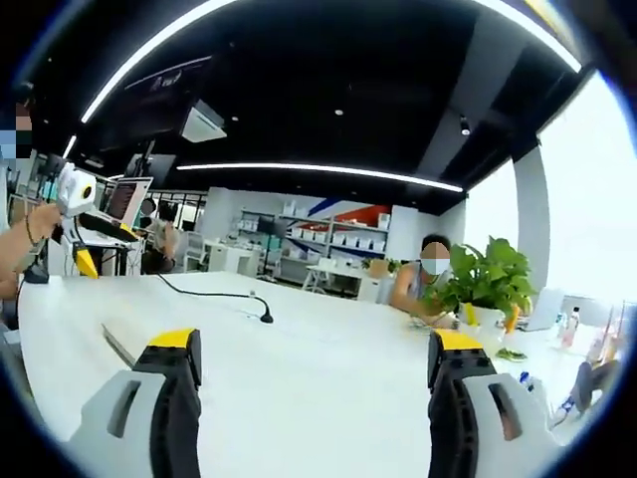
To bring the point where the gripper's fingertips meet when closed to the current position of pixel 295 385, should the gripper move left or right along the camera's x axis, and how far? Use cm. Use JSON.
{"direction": "left", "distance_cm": 4.5}

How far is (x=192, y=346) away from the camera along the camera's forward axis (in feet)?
0.27

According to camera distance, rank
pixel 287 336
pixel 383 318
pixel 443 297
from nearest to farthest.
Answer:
pixel 287 336 → pixel 443 297 → pixel 383 318

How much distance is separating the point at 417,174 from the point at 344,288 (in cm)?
260.1

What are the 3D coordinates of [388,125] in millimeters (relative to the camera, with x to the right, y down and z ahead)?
(1012, -1581, 2513)

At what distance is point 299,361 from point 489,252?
0.67 meters

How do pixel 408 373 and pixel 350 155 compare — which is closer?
pixel 408 373

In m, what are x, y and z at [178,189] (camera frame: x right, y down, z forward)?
(-4.079, -1.460, 5.144)

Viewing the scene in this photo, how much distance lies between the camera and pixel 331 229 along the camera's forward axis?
5327mm

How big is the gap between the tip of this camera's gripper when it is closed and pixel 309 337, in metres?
0.42

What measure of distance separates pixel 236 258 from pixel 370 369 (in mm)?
3546

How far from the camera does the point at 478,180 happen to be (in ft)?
9.88

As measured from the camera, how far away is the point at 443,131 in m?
2.22

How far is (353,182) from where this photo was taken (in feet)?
16.19

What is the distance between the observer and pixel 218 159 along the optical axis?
13.277 ft

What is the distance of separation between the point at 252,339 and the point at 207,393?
22.0 centimetres

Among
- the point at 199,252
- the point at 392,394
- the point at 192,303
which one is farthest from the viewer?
the point at 199,252

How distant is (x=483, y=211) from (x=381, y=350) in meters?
3.71

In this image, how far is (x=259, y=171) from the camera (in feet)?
16.25

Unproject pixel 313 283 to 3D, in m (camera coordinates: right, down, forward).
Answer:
(-0.061, 0.810, 3.781)

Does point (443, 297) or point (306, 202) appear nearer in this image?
point (443, 297)

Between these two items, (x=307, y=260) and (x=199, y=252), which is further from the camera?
(x=307, y=260)

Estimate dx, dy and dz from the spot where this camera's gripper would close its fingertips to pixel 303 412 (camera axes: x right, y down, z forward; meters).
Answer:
(-0.029, 0.178, 0.083)

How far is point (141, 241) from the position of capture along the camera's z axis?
5.229 feet

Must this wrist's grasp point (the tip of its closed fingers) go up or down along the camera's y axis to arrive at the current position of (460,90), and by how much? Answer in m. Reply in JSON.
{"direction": "up", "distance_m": 1.645}

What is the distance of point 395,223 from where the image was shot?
501.6 cm

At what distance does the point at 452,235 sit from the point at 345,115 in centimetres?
339.4
